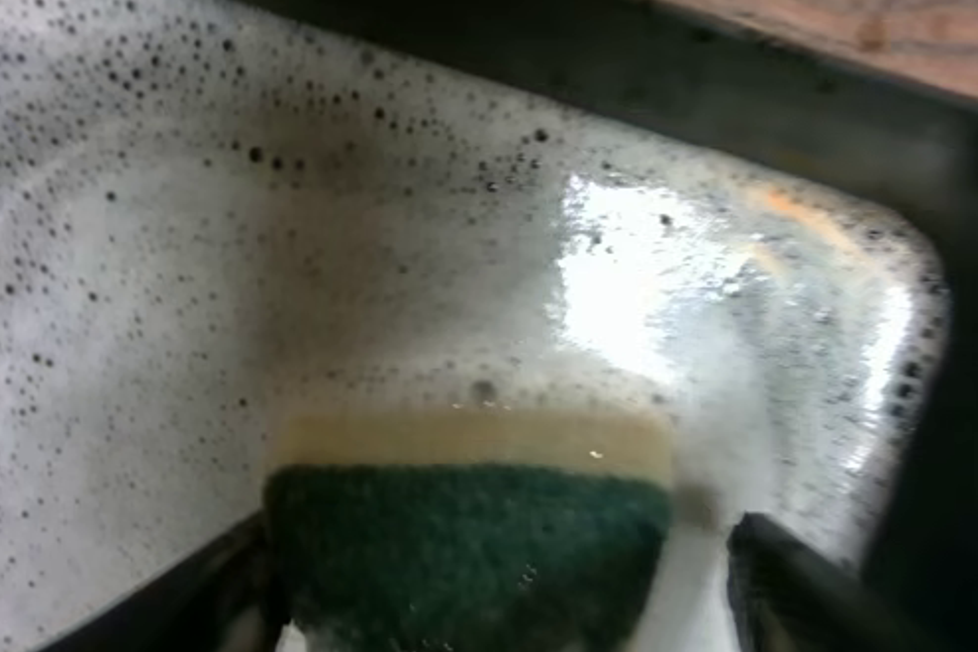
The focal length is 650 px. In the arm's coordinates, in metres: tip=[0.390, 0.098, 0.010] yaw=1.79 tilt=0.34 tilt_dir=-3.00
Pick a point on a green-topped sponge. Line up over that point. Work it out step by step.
Green-topped sponge: pixel (472, 542)
Where the gripper would land: (506, 542)
Offset right in the picture ≈ -0.004 m
Offset up in the picture ≈ 0.005 m
Picture right, in the arm's axes = (cos(yaw), sin(yaw)) = (cos(1.79), sin(1.79)) = (-0.217, 0.976)
Picture up, in the arm's axes = (-sin(yaw), cos(yaw)) = (-0.976, -0.217)
Move = offset right * picture right + offset up * picture up = -0.004 * (-0.217, 0.976) + 0.005 * (-0.976, -0.217) = (-0.004, -0.005) m
New position = tip + move = (0.390, 0.098) + (-0.004, -0.005) = (0.386, 0.093) m
Distance to move = sqrt((-0.004)^2 + (-0.005)^2) = 0.006 m
Lined up before the move (within 0.02 m)? 0.006 < 0.02, so yes
